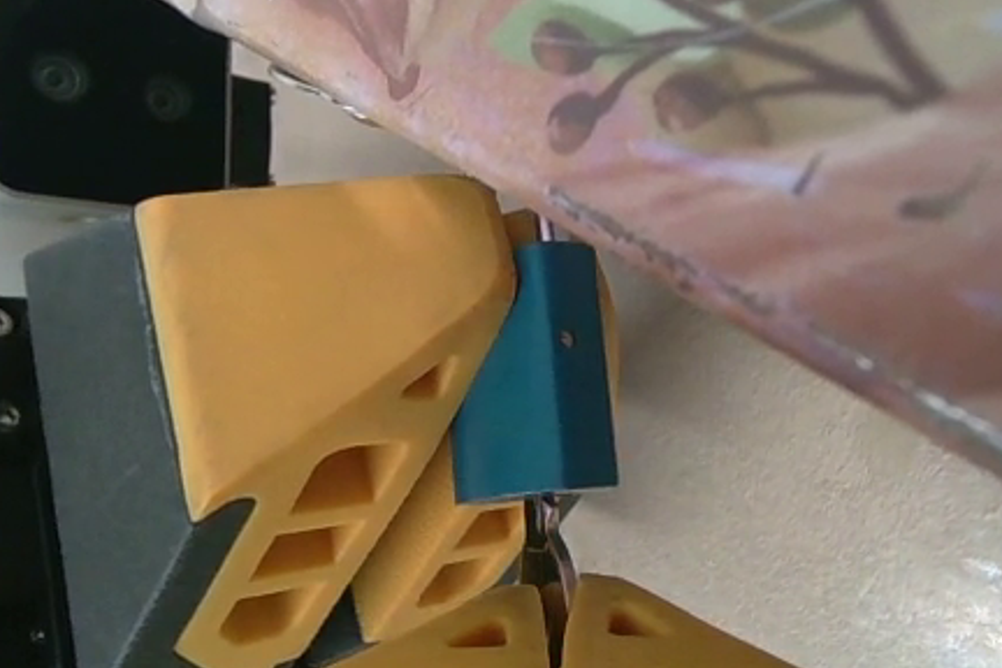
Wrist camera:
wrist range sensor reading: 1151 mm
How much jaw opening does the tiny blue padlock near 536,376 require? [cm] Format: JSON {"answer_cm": 1.4}
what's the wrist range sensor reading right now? the wrist range sensor reads 1151 mm.
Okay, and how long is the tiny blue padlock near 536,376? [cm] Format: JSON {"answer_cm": 2.5}
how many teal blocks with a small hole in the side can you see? just one
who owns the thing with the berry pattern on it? i can't tell who owns it from a photo.
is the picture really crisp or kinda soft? it's kinda soft, with fine details looking a bit blurry.
